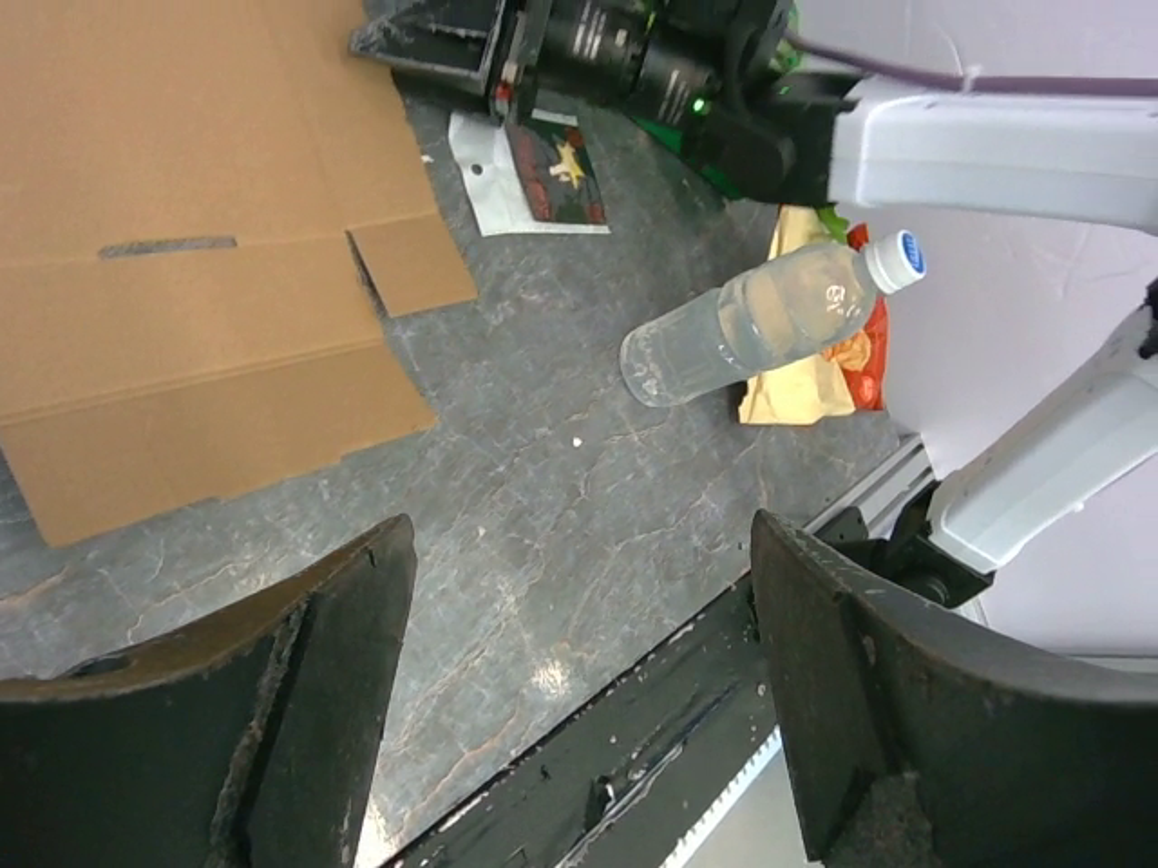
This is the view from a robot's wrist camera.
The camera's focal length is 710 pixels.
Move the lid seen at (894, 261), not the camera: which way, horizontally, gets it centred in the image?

left

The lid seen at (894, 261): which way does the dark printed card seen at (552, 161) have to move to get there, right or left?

right

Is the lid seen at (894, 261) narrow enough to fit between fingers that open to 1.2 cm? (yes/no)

no

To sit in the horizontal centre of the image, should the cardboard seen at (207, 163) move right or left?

right

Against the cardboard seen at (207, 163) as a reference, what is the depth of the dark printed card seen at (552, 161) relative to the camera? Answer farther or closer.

farther

